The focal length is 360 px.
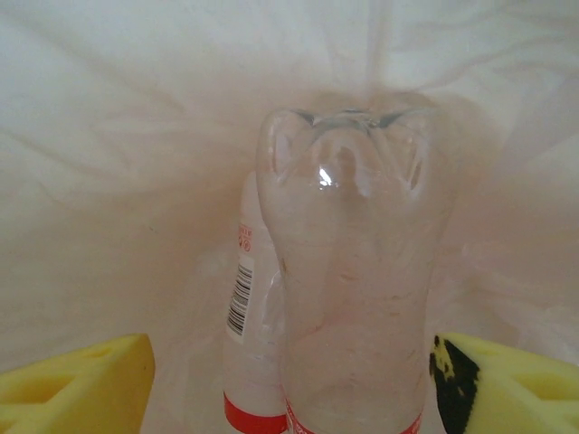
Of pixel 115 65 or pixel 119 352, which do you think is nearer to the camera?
pixel 119 352

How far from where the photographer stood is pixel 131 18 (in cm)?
27.0

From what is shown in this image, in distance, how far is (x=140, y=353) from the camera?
0.285 ft

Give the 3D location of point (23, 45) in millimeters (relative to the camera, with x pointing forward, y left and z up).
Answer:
(275, 204, 135)

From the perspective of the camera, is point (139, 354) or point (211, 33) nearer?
point (139, 354)

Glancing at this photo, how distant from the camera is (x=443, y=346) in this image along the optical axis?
86 millimetres

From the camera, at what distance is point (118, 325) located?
0.849 ft

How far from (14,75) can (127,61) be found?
8.9cm

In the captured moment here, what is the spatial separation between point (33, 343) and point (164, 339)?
0.10 metres

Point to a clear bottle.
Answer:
[353,271]

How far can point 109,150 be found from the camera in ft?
0.87

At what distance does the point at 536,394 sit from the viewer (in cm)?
6.9

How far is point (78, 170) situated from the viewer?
10.45 inches

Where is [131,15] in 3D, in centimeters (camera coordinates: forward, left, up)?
(26.9, 11.8, 15.5)

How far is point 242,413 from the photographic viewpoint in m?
0.19

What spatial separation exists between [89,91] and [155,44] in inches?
2.48

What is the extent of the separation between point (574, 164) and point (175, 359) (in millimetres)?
298

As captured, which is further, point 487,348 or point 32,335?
point 32,335
